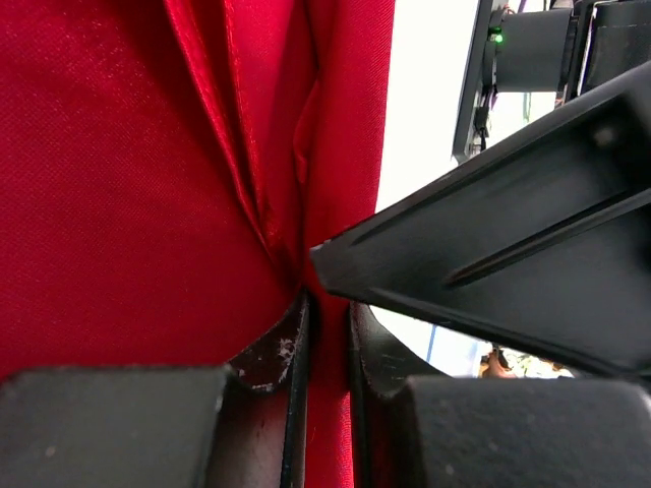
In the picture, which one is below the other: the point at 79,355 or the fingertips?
The point at 79,355.

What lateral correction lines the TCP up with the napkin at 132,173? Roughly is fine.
Left: 4 cm.

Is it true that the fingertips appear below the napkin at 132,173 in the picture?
Yes.

